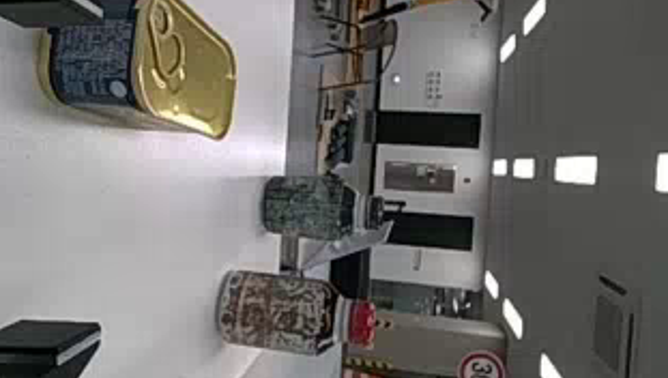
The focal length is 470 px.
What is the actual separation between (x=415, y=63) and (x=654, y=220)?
5.52 meters

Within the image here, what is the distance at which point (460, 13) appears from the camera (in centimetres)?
804.4

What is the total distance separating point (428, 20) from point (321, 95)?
4402mm

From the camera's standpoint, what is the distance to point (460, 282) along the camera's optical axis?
28.275 feet

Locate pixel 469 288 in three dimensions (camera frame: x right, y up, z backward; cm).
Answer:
(245.2, -181.4, -859.7)

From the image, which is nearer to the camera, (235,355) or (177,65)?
(177,65)

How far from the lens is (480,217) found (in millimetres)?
8353

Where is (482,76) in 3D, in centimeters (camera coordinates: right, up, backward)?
(256.1, 196.0, -808.2)

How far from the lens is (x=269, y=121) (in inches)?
20.13

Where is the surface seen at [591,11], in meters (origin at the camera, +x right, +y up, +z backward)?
(2.612, 1.802, -4.725)

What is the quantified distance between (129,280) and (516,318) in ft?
22.59

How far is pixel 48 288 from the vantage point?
0.20 m

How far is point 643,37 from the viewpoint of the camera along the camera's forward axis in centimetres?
376.1

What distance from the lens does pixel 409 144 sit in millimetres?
8498

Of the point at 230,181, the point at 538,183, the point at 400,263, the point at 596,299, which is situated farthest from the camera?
the point at 400,263

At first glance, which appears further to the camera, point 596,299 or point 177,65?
point 596,299

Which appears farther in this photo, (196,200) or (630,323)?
(630,323)

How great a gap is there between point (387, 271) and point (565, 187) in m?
4.46

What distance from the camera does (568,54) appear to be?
17.244 feet

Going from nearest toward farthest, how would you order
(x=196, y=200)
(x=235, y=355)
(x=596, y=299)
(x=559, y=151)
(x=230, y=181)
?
1. (x=196, y=200)
2. (x=230, y=181)
3. (x=235, y=355)
4. (x=596, y=299)
5. (x=559, y=151)

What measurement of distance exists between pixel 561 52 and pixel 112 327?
612.3cm

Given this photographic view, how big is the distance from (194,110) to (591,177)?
4.91m

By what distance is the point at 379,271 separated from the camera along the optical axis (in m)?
8.99
